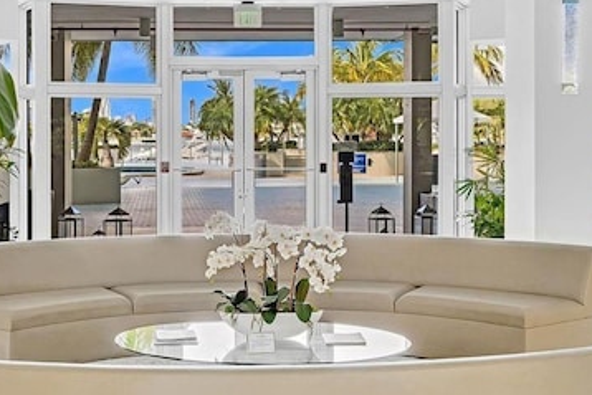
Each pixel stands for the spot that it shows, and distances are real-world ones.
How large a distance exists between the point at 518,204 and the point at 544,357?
4.19 metres

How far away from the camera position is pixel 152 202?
1203 cm

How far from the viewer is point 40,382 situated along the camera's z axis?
297 centimetres

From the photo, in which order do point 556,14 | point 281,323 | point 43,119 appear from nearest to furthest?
1. point 281,323
2. point 556,14
3. point 43,119

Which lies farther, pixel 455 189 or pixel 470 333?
pixel 455 189

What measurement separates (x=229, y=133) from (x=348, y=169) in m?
1.44

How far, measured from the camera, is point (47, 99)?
11.7 metres

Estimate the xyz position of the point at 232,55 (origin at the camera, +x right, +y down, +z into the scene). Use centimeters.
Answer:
(-73, -164, 1198)

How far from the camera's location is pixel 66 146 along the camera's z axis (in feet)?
38.7

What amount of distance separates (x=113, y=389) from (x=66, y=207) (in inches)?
360

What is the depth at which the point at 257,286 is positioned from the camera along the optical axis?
686 centimetres

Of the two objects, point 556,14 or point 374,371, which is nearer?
point 374,371

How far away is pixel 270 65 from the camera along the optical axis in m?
12.0

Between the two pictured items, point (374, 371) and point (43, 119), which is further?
point (43, 119)

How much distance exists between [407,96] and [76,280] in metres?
6.21

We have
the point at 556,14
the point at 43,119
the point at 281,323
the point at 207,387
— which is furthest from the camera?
the point at 43,119

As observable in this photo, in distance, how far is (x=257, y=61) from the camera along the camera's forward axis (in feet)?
39.3

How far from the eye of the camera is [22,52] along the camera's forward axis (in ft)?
38.3

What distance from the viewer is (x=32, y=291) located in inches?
251

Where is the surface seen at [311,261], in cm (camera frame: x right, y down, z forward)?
(8, 33, 538)

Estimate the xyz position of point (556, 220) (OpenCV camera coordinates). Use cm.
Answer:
(174, 15, 711)

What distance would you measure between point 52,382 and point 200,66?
9230 millimetres

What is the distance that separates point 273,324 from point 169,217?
6.85 meters
